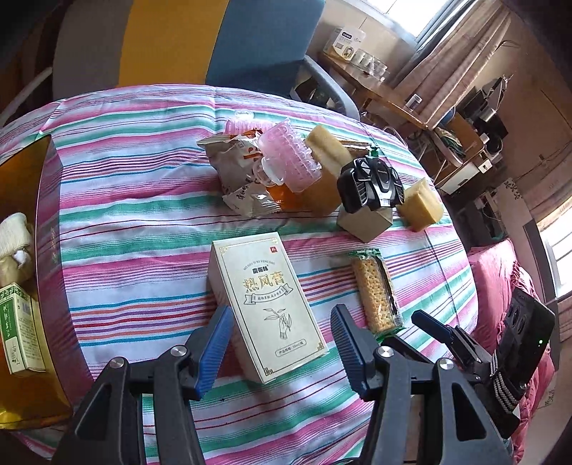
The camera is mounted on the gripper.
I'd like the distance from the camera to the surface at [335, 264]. 9in.
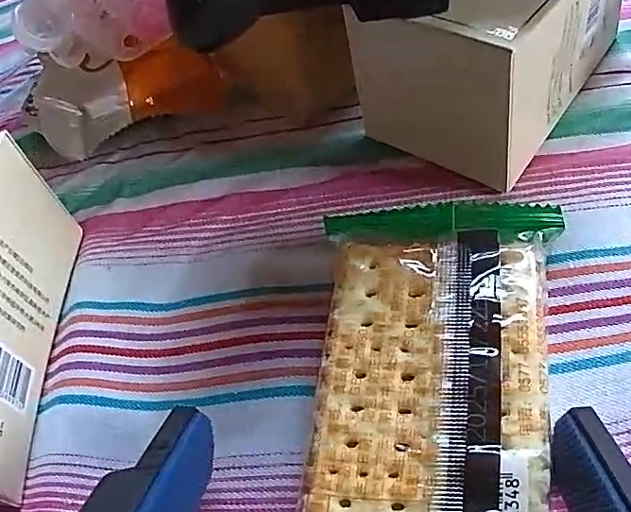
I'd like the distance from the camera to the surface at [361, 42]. 6in.
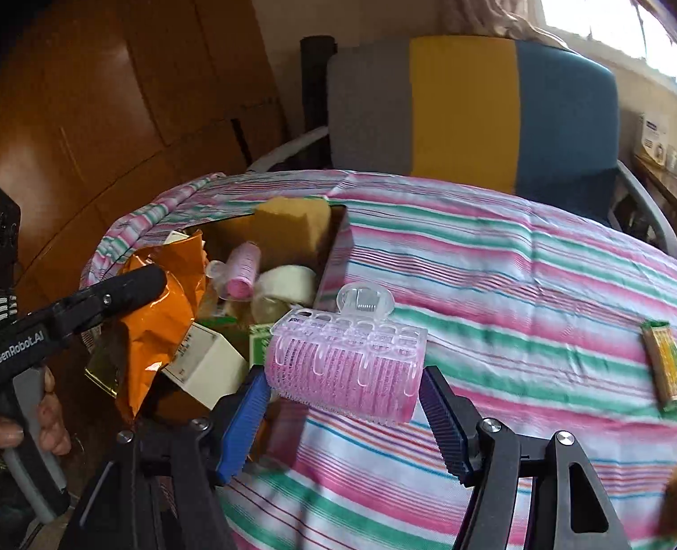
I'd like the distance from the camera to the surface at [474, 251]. 11in.
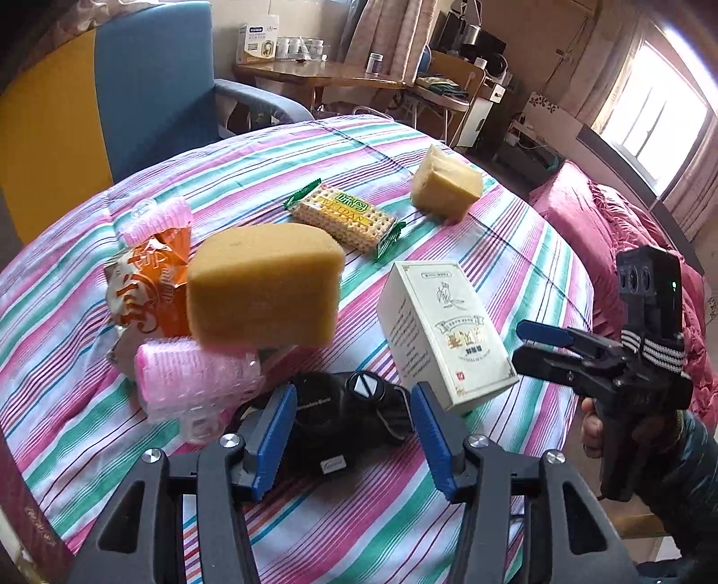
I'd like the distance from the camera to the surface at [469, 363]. 5in.
